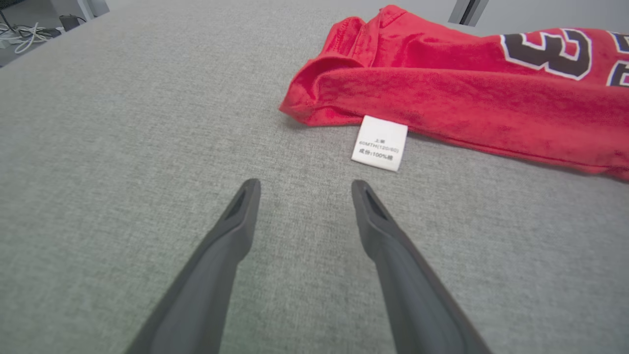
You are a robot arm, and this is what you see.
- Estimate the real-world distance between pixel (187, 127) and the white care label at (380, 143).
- around 0.11 m
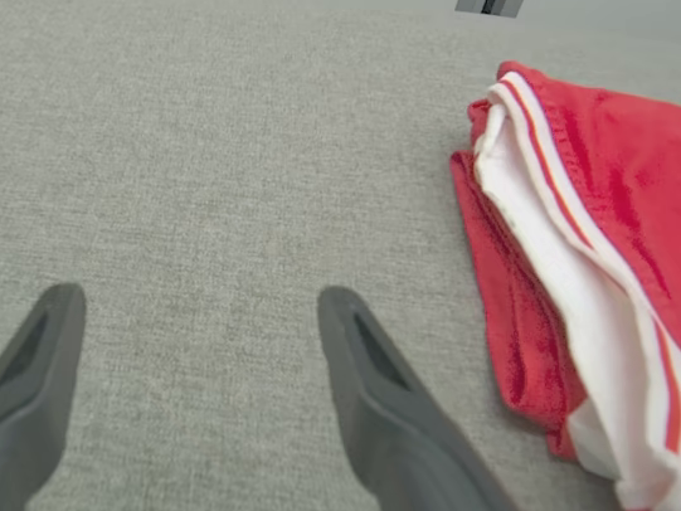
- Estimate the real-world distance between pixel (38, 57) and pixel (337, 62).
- around 0.14 m
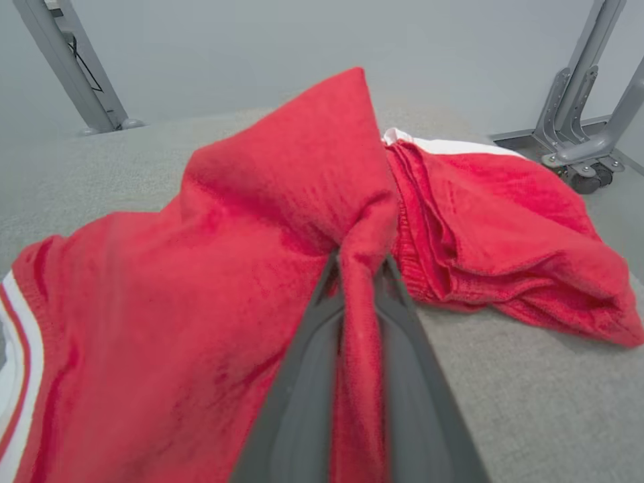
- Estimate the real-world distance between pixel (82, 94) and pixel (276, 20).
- around 0.35 m
